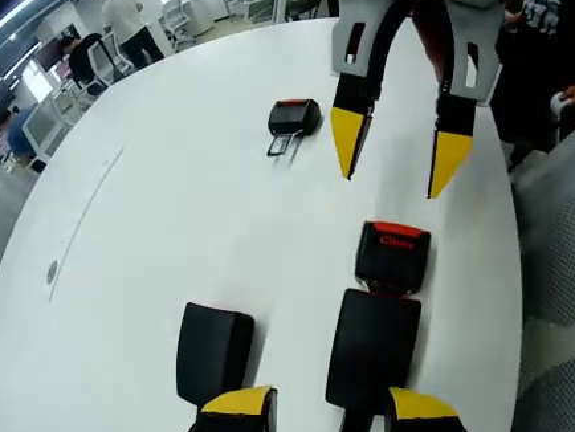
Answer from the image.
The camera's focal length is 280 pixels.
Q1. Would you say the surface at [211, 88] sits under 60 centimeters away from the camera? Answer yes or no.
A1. yes

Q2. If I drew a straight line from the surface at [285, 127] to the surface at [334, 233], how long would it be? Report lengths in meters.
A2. 0.137 meters

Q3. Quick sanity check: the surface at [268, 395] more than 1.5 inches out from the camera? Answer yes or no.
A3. yes

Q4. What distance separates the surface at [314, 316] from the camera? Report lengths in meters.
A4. 0.194 meters

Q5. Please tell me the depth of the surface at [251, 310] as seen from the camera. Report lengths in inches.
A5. 8.2 inches

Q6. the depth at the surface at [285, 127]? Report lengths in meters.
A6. 0.295 meters

